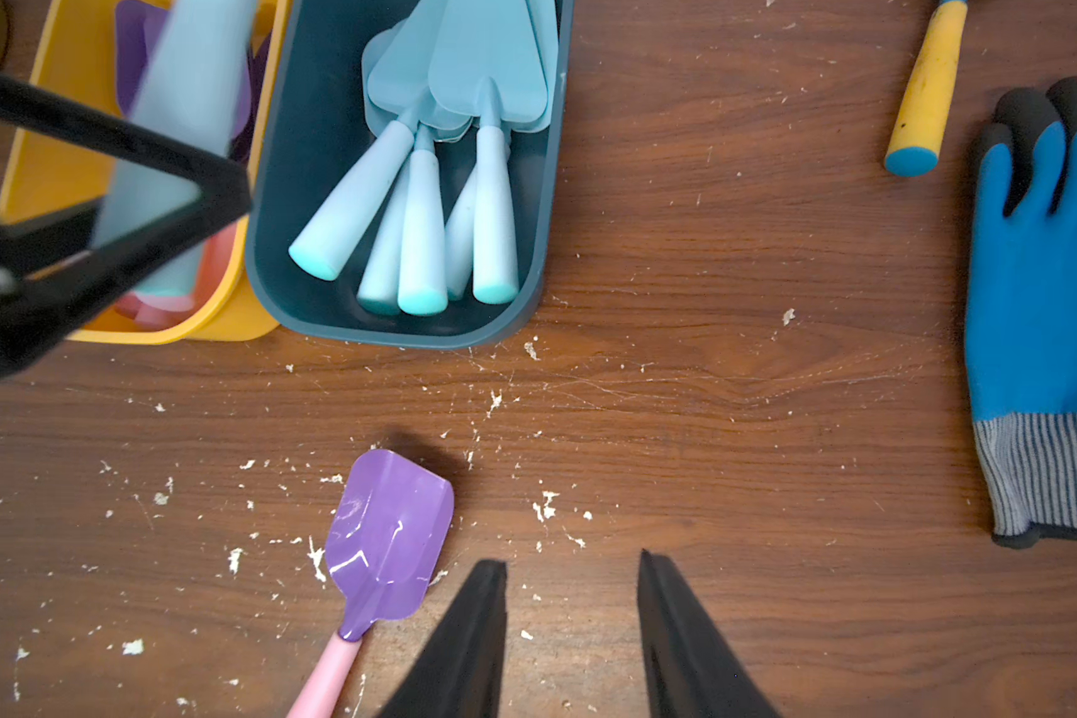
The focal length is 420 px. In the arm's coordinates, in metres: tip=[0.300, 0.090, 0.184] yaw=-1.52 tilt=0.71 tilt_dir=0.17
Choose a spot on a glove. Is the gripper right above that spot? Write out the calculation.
Glove: pixel (1055, 250)
Going straight down, the gripper lands at: (591, 504)
Error right in the image ≈ 0.262 m
Error up in the image ≈ 0.133 m
Image right, in the arm's axes = (cos(yaw), sin(yaw)) = (cos(-1.52), sin(-1.52)) = (0.051, -0.999)
Image up, in the arm's axes = (-sin(yaw), cos(yaw)) = (0.999, 0.051)
Move = error right · image right + error up · image up = 0.262 · (0.051, -0.999) + 0.133 · (0.999, 0.051) = (0.146, -0.255) m
Target = tip + move = (0.300, 0.090) + (0.146, -0.255) = (0.446, -0.165) m
Distance to move = √(0.146² + (-0.255)²) = 0.294 m
Lined up (within 0.02 m)? 0.294 ≥ 0.02, so no
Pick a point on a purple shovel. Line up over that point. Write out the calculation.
Purple shovel: pixel (389, 530)
Going straight down, the gripper lands at: (591, 504)
Error right in the image ≈ -0.116 m
Error up in the image ≈ -0.013 m
Image right, in the arm's axes = (cos(yaw), sin(yaw)) = (cos(-1.52), sin(-1.52)) = (0.051, -0.999)
Image up, in the arm's axes = (-sin(yaw), cos(yaw)) = (0.999, 0.051)
Move = error right · image right + error up · image up = -0.116 · (0.051, -0.999) + (-0.013) · (0.999, 0.051) = (-0.019, 0.115) m
Target = tip + move = (0.300, 0.090) + (-0.019, 0.115) = (0.281, 0.205) m
Distance to move = √((-0.019)² + 0.115²) = 0.117 m
Lined up already (within 0.02 m)? 0.117 ≥ 0.02, so no
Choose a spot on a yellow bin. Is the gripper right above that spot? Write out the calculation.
Yellow bin: pixel (82, 61)
Going straight down, the gripper lands at: (591, 504)
Error right in the image ≈ -0.333 m
Error up in the image ≈ 0.262 m
Image right, in the arm's axes = (cos(yaw), sin(yaw)) = (cos(-1.52), sin(-1.52)) = (0.051, -0.999)
Image up, in the arm's axes = (-sin(yaw), cos(yaw)) = (0.999, 0.051)
Move = error right · image right + error up · image up = -0.333 · (0.051, -0.999) + 0.262 · (0.999, 0.051) = (0.245, 0.346) m
Target = tip + move = (0.300, 0.090) + (0.245, 0.346) = (0.545, 0.436) m
Distance to move = √(0.245² + 0.346²) = 0.424 m
Lined up (within 0.02 m)? 0.424 ≥ 0.02, so no
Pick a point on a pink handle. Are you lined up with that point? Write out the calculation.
Pink handle: pixel (343, 653)
Going straight down, the gripper lands at: (591, 504)
Error right in the image ≈ -0.145 m
Error up in the image ≈ -0.078 m
Image right, in the arm's axes = (cos(yaw), sin(yaw)) = (cos(-1.52), sin(-1.52)) = (0.051, -0.999)
Image up, in the arm's axes = (-sin(yaw), cos(yaw)) = (0.999, 0.051)
Move = error right · image right + error up · image up = -0.145 · (0.051, -0.999) + (-0.078) · (0.999, 0.051) = (-0.085, 0.141) m
Target = tip + move = (0.300, 0.090) + (-0.085, 0.141) = (0.215, 0.231) m
Distance to move = √((-0.085)² + 0.141²) = 0.165 m
Lined up (within 0.02 m)? 0.165 ≥ 0.02, so no
